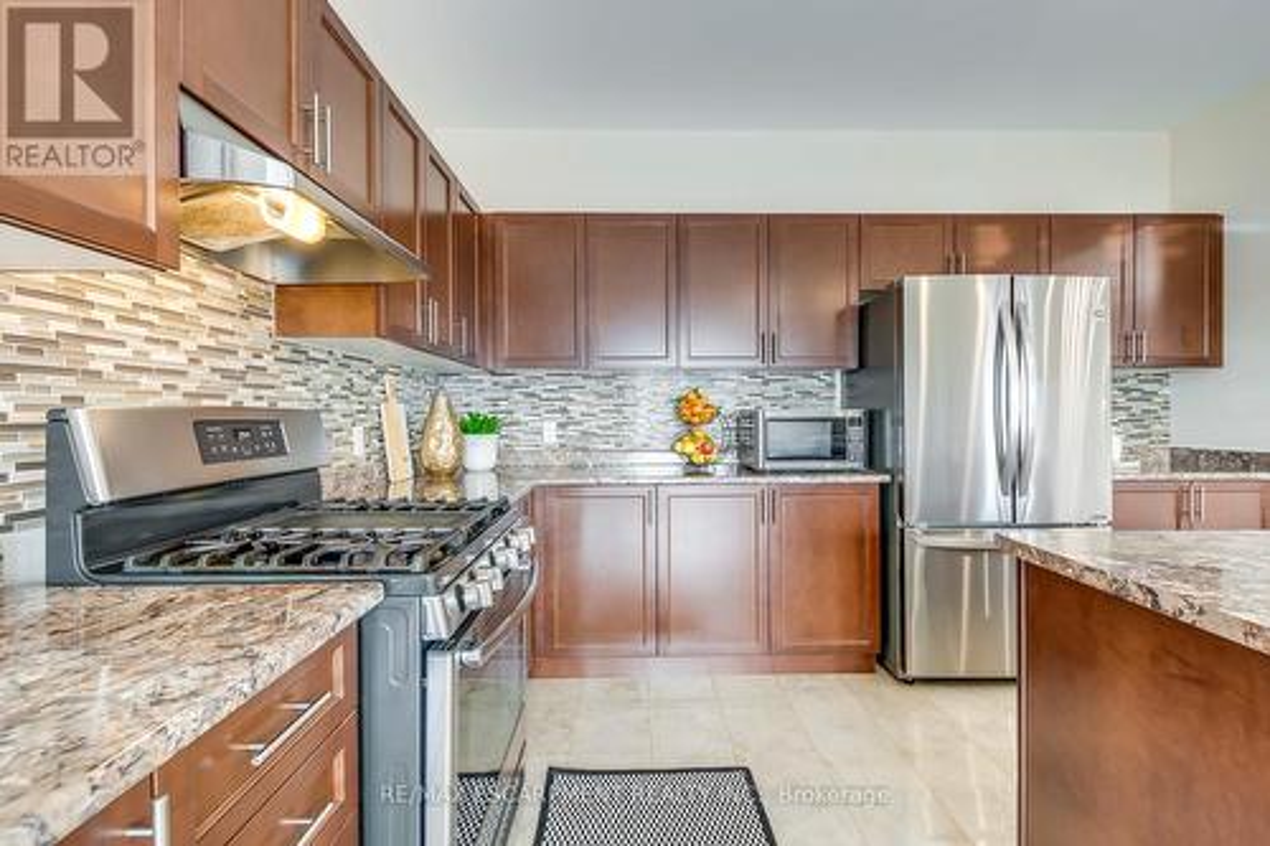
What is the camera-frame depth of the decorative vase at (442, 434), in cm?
300.6
